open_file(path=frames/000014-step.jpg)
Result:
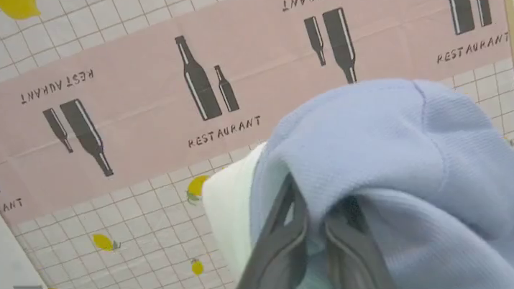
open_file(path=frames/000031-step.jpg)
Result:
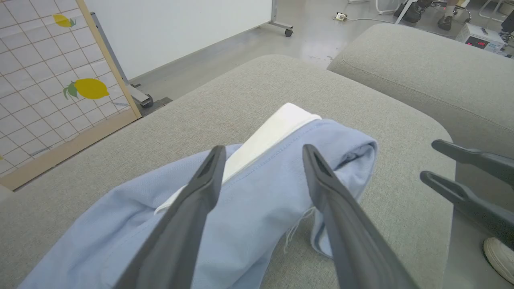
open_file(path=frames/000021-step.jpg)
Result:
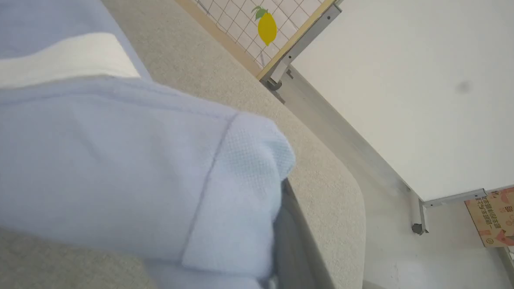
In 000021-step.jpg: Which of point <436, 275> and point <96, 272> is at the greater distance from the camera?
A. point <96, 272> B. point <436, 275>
B
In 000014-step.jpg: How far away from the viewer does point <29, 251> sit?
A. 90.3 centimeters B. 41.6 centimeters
A
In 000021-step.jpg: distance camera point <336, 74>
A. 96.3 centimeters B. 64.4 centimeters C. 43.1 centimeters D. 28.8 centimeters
A
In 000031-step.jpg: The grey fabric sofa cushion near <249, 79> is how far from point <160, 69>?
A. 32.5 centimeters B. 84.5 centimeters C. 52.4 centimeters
B
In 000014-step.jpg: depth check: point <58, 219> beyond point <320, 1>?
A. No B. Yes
B
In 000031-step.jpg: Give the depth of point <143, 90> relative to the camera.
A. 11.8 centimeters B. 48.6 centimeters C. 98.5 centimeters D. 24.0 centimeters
C
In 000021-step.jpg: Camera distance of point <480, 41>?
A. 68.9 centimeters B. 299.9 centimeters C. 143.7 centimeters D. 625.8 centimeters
A
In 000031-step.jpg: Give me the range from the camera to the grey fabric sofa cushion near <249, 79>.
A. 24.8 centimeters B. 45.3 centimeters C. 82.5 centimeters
B
